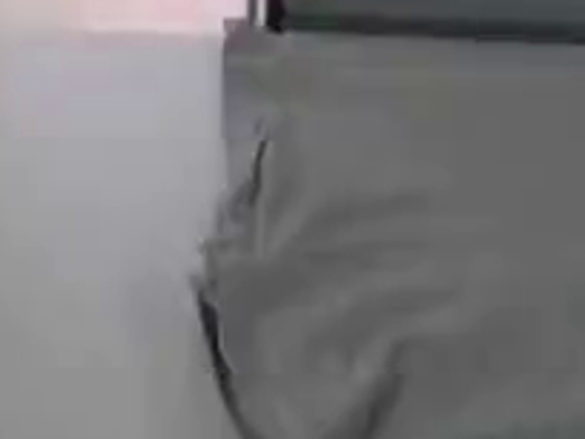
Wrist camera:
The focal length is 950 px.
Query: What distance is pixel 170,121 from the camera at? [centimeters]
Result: ~46.6 centimeters
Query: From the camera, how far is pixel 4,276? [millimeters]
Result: ~313 millimeters
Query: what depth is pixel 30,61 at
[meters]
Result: ~0.546 meters
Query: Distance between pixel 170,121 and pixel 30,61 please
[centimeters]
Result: ~12.9 centimeters
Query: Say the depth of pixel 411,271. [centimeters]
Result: ~32.9 centimeters
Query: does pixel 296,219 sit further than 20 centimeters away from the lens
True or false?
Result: true
